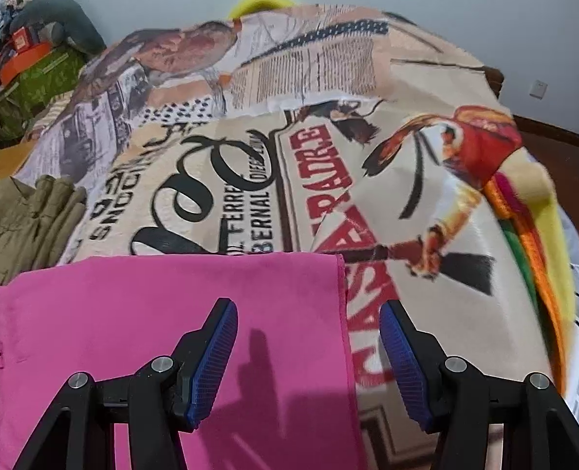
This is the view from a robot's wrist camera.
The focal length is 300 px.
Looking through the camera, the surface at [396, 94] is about 258 millimetres away.
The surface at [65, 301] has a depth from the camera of 144 millimetres.
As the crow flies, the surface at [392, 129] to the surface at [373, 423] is 202 millimetres.
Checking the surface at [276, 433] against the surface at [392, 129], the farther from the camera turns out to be the surface at [392, 129].
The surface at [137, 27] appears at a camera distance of 1033 millimetres.
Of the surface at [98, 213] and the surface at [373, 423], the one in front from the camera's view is the surface at [373, 423].
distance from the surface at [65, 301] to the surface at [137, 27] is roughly 1472 millimetres
